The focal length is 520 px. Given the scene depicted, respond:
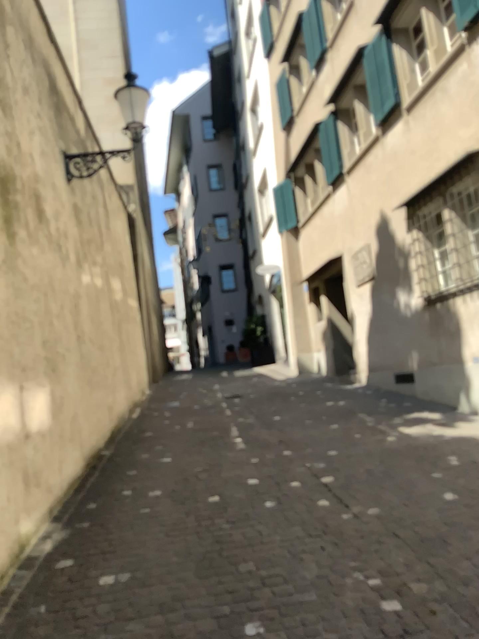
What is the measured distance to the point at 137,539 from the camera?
3656 millimetres

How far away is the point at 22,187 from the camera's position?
14.9 ft

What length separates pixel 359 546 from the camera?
10.8 feet

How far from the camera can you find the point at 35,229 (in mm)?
4699

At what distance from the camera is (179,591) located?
9.57ft

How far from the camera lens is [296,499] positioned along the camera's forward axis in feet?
13.7

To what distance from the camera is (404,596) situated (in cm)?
269

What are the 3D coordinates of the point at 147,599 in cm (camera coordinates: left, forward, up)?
(51, 287, -154)

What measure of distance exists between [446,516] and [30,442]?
9.88 ft

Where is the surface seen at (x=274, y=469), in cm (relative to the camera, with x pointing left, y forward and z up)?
(-32, 498, -144)

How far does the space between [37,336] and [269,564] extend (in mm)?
2612

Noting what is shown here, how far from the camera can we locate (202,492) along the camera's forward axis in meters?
4.52

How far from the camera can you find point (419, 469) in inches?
181

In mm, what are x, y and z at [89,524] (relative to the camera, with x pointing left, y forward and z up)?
(1142, 3969, -1565)

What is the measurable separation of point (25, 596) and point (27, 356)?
5.85ft
